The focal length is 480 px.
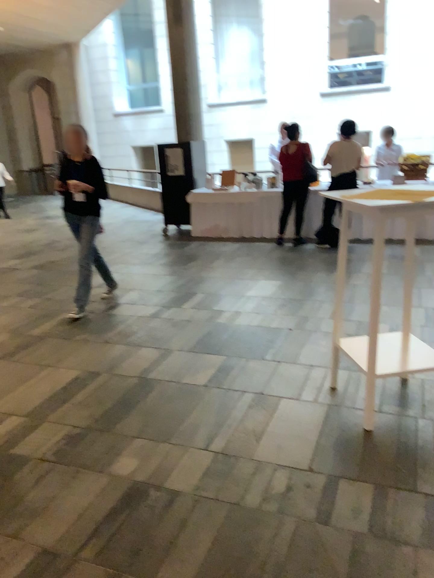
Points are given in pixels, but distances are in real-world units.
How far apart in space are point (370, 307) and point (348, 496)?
35.2 inches

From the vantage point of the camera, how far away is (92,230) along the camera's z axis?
4.64 m

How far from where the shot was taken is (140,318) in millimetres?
4312

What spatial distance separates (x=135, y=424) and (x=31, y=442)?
554 mm

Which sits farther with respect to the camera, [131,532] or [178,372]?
[178,372]

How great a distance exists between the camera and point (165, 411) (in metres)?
2.81

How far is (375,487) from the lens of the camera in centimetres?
210

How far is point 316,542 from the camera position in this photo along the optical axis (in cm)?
184

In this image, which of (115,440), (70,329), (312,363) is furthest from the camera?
(70,329)

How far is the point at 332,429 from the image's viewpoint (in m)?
2.53

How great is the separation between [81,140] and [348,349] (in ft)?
10.1

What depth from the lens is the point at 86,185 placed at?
14.2 feet

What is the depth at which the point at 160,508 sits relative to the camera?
2061 mm

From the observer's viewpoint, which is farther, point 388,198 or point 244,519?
point 388,198

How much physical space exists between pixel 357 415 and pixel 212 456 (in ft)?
2.77

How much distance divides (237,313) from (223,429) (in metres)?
1.76

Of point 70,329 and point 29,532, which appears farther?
point 70,329

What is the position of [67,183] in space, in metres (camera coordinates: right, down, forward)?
(-1.36, -0.95, 4.37)

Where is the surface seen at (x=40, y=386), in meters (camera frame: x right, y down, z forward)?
(-1.18, 0.66, 3.19)

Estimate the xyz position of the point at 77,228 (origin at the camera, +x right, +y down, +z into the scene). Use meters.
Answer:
(-1.34, -0.56, 4.58)

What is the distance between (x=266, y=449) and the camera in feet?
7.90

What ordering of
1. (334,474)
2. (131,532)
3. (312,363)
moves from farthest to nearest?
(312,363) → (334,474) → (131,532)

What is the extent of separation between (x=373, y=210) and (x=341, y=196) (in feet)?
1.05
